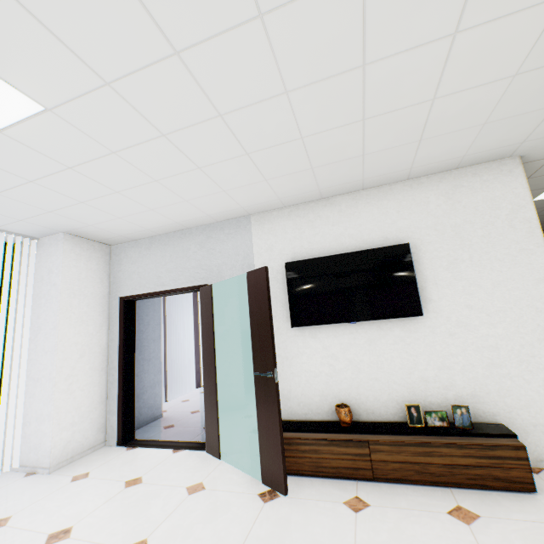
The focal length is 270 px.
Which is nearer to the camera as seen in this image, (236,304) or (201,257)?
(236,304)

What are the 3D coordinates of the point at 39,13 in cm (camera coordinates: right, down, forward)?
(-109, -122, 128)

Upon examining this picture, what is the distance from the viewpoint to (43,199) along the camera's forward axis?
2.89m

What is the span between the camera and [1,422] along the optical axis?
359cm

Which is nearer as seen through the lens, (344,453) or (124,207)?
(344,453)

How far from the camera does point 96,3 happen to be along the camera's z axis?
126 cm

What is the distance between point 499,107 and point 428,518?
3176 millimetres

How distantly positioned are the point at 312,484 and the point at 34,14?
3720 mm

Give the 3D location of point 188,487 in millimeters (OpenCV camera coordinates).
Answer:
(-818, 2106, 2658)

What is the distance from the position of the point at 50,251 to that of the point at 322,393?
411cm

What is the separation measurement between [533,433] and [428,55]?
10.8 ft

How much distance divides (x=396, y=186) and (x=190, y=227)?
2822 mm

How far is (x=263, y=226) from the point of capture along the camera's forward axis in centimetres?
370

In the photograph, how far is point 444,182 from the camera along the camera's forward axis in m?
3.08

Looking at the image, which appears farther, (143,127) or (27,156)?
(27,156)

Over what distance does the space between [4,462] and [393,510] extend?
4.58 meters

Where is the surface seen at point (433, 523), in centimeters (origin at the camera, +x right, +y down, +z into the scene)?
(115, 178, 193)

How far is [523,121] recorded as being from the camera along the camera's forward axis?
235 cm

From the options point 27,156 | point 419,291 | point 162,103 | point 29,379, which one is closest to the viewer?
point 162,103

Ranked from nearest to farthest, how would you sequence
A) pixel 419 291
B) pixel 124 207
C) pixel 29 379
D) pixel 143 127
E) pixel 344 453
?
pixel 143 127
pixel 344 453
pixel 419 291
pixel 124 207
pixel 29 379

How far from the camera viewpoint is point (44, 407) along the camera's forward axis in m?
3.39

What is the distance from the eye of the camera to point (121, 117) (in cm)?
192

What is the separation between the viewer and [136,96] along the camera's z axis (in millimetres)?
1766
